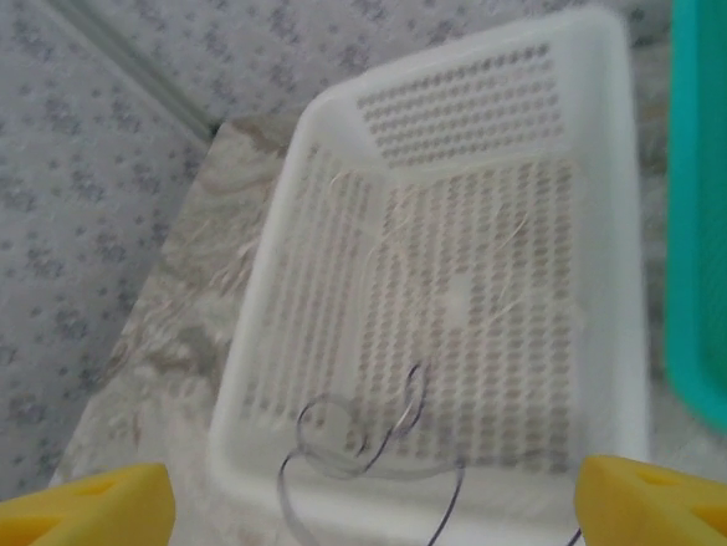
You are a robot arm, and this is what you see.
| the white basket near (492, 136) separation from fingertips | 39 centimetres |
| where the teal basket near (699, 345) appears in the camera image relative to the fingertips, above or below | above |
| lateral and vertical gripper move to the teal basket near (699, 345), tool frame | 15 centimetres to the right / 4 centimetres down |
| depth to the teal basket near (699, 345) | 21 centimetres |
